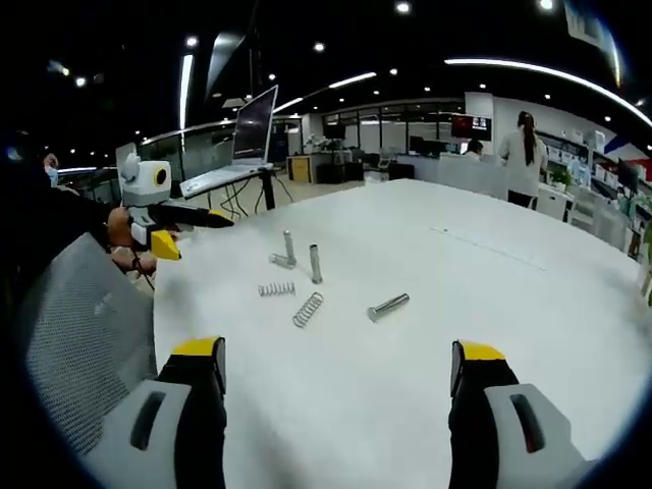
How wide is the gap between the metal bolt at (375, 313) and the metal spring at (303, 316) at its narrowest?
0.064 m

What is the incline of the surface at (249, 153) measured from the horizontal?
79°

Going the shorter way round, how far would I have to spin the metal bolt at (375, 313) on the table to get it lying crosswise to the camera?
20°

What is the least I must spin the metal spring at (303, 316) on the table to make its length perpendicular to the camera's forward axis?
61°

